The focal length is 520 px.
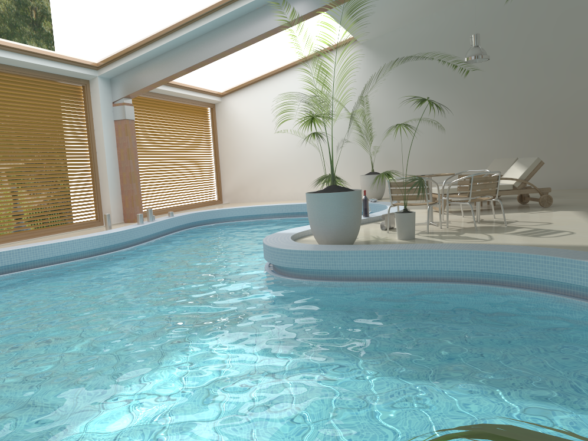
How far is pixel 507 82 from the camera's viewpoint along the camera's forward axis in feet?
42.3

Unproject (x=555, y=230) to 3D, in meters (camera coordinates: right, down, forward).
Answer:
(3.14, 0.12, 6.30)

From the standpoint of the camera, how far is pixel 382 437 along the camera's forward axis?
7.57 feet

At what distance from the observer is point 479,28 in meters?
13.0

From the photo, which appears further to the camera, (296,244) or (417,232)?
(417,232)

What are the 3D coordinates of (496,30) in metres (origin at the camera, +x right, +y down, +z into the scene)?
(4.98, -4.65, 12.85)

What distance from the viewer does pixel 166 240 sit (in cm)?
981

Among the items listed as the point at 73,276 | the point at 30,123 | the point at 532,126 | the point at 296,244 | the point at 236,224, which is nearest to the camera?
the point at 296,244

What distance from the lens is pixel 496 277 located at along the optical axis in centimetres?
489

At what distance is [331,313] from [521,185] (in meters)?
6.03

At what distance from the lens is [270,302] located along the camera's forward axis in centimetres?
476

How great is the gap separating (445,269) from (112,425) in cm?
344

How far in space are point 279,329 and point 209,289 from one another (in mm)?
1715

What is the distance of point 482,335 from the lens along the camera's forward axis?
3533 mm

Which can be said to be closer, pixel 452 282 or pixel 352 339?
pixel 352 339

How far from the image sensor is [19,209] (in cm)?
935

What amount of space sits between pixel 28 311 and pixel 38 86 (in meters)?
6.28

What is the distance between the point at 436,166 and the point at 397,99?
2.03 meters

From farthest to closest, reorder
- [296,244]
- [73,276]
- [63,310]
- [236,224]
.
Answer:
[236,224] → [73,276] → [296,244] → [63,310]

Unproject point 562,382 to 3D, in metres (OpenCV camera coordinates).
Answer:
(1.41, 0.85, 2.75)

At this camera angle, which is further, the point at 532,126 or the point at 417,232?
the point at 532,126

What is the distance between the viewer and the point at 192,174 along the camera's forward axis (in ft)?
48.8

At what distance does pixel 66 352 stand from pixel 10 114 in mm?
7016
